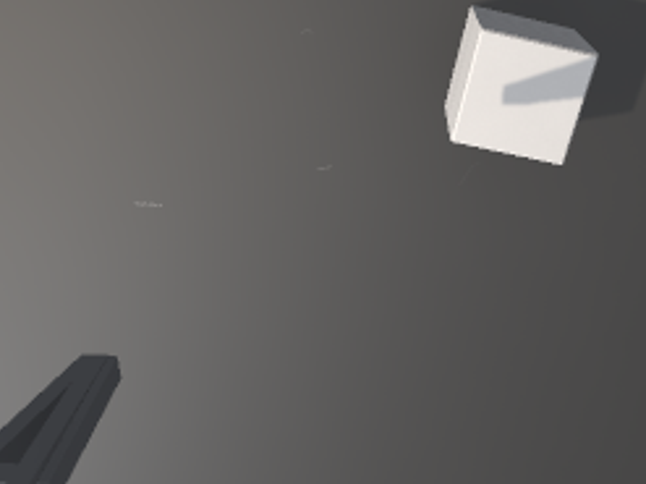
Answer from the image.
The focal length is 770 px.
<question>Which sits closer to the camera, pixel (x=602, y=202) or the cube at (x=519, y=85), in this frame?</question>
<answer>The cube at (x=519, y=85) is closest.</answer>
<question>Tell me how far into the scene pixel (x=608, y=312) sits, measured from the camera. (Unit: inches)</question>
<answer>Depth: 10.0 inches.</answer>
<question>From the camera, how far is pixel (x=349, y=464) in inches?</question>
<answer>Roughly 11.5 inches.</answer>
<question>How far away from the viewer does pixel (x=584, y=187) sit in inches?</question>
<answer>Pixel (x=584, y=187) sits about 9.2 inches away.</answer>
